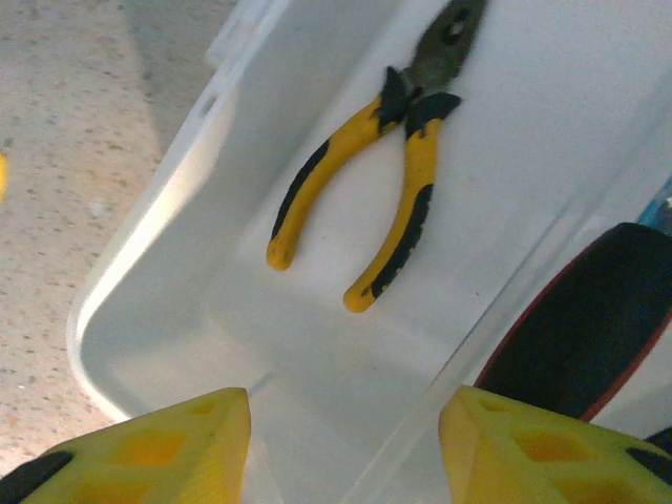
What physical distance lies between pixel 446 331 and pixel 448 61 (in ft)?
0.375

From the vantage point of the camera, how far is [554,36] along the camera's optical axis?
16.7cm

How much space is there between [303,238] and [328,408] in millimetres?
77

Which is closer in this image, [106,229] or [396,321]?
[396,321]

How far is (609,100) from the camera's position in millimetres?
164

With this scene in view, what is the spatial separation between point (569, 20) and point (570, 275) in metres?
0.131

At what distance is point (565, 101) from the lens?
16.7 centimetres

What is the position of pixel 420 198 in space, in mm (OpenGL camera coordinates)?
(35, 24, -171)

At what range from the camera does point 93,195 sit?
0.674ft

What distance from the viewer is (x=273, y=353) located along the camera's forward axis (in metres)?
0.189

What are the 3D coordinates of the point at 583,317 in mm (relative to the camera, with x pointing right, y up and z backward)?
(52, -13, -86)

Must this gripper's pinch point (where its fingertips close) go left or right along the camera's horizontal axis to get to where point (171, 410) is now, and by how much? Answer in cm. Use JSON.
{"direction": "left", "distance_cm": 3.3}

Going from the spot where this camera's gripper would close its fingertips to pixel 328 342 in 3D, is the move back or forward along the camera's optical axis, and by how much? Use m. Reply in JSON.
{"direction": "forward", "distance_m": 0.091}

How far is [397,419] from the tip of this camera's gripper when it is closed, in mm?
97

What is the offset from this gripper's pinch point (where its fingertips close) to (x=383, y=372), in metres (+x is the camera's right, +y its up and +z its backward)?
(0.019, -0.016, -0.086)

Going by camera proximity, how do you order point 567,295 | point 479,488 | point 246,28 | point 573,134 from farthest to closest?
point 246,28 > point 573,134 > point 567,295 > point 479,488

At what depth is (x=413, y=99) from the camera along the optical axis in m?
0.173

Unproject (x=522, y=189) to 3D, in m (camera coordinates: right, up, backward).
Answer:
(0.076, 0.028, -0.169)

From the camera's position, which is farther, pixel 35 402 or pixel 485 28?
pixel 35 402

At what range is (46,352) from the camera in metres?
0.208

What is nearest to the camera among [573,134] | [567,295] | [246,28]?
[567,295]

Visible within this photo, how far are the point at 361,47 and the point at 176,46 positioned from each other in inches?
3.60

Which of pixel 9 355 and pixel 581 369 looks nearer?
pixel 581 369

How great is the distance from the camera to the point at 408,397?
0.178 meters

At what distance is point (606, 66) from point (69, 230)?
25.7 cm

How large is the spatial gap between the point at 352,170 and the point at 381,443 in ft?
0.399

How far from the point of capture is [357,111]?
0.183 metres
